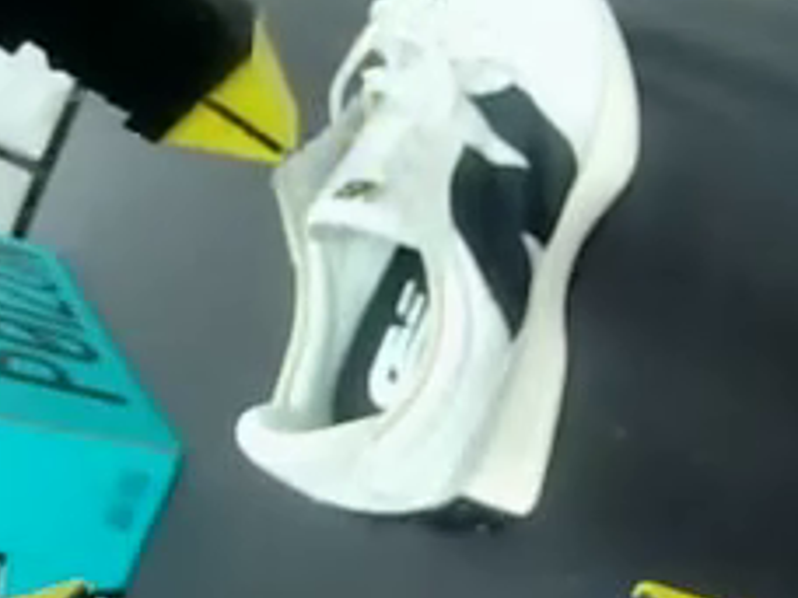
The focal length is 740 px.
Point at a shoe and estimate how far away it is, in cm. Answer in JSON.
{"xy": [449, 250], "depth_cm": 26.3}
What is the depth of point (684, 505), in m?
0.259
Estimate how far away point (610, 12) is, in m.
0.320
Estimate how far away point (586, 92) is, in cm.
30.0
